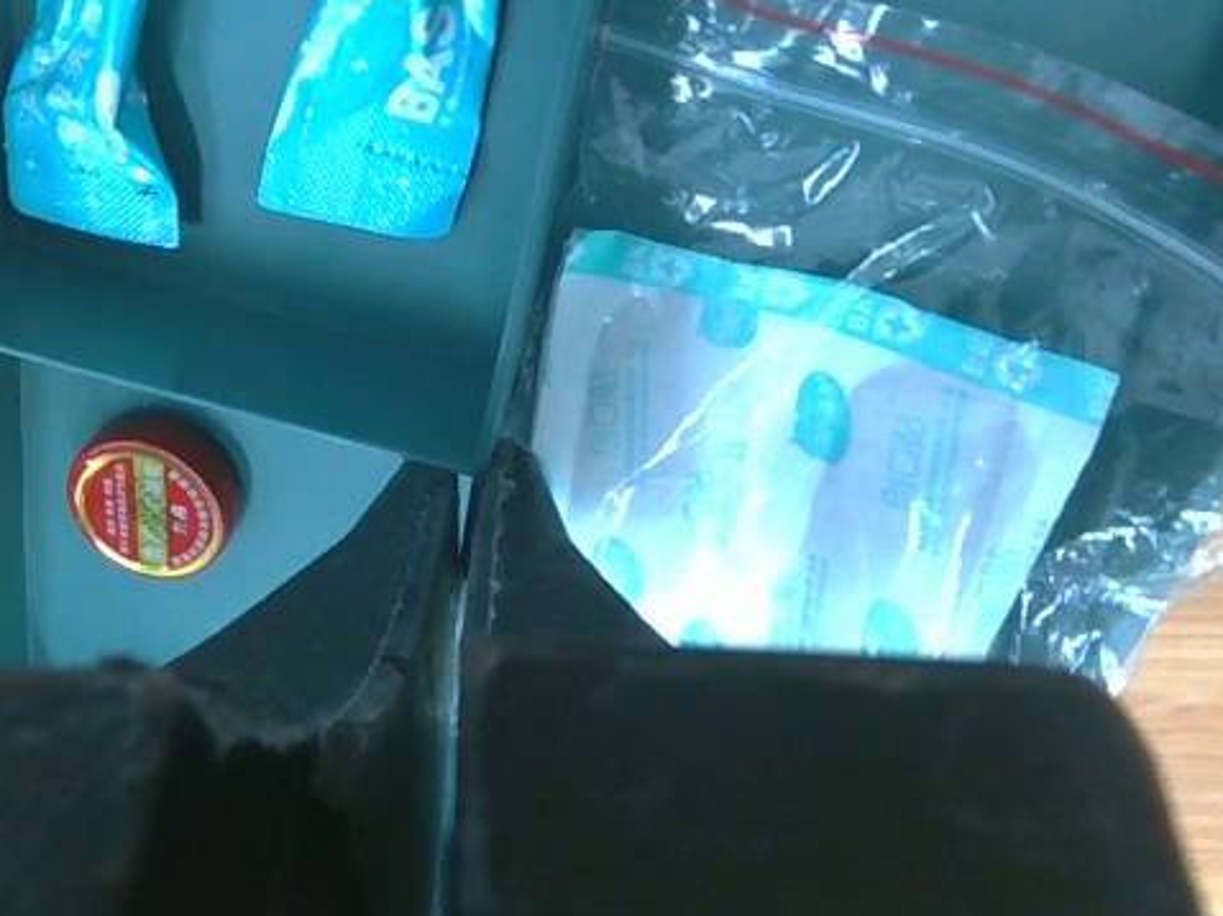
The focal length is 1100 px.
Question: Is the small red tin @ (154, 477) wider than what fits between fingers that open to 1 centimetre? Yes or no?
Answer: yes

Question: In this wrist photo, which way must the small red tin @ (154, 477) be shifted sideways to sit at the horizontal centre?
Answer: right

